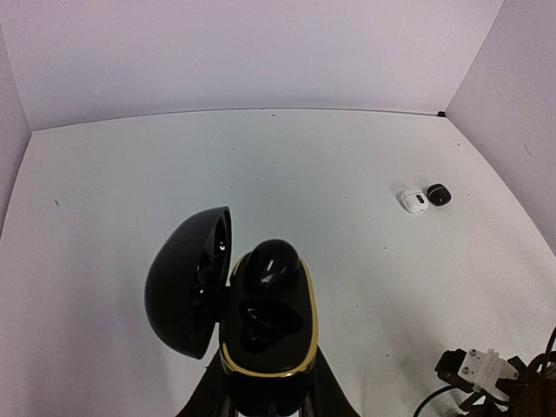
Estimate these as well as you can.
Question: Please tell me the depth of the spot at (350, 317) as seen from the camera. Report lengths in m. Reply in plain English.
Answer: Along the camera's viewing axis, the spot at (350, 317) is 0.340 m out.

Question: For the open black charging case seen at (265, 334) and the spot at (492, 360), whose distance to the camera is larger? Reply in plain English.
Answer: Of the open black charging case seen at (265, 334) and the spot at (492, 360), the more remote from the camera is the spot at (492, 360).

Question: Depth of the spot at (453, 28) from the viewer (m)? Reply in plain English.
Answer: The spot at (453, 28) is at a depth of 0.573 m.

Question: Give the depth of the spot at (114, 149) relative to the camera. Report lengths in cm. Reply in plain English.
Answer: The distance from the camera to the spot at (114, 149) is 44.4 cm.

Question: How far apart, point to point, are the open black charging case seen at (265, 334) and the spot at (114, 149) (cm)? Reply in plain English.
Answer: A string stretched from the open black charging case seen at (265, 334) to the spot at (114, 149) would measure 47.1 cm.

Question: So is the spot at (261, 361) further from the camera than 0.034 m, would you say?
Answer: Yes

